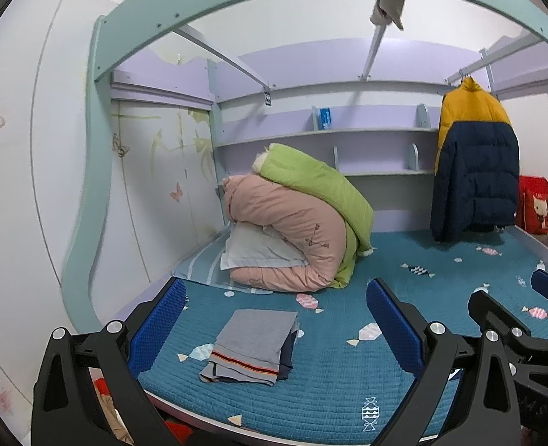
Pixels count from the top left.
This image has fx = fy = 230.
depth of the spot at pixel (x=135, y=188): 31 inches.
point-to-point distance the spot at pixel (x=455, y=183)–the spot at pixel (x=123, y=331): 46 inches.
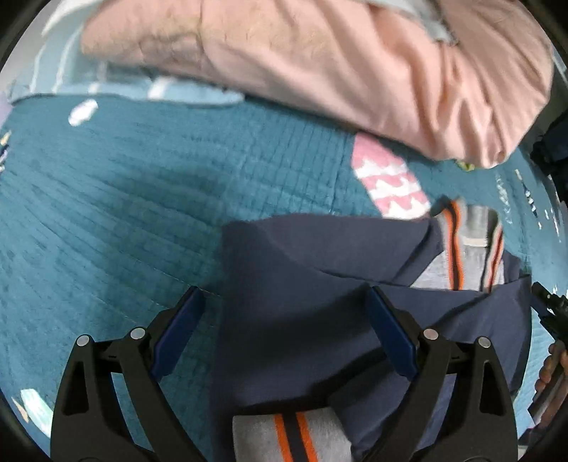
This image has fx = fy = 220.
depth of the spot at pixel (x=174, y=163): 5 inches.
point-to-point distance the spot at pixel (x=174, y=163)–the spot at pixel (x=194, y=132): 1 inch.
